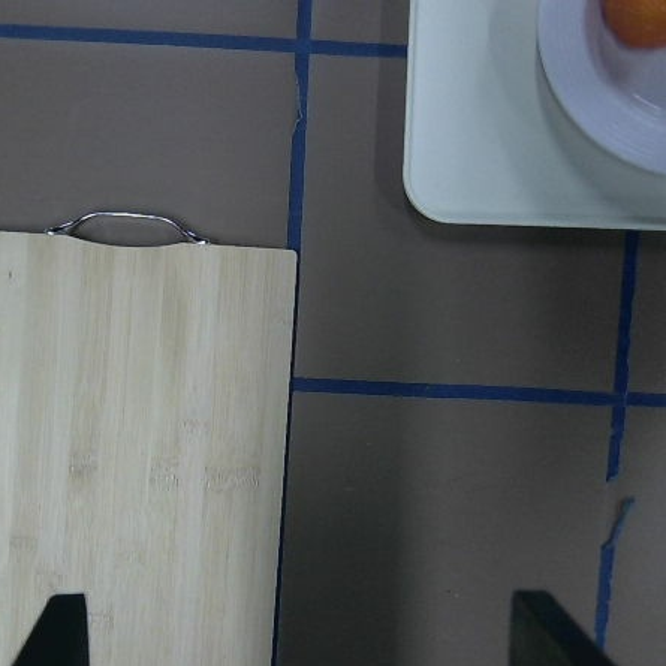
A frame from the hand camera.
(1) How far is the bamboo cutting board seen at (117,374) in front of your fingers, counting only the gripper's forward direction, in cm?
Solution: Along the gripper's pointing direction, the bamboo cutting board seen at (117,374) lies ahead of the fingertips by 33.2 cm.
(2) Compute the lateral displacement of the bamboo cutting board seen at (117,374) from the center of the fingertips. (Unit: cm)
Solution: The arm's lateral step to align the jaws with the bamboo cutting board seen at (117,374) is 10.1 cm left.
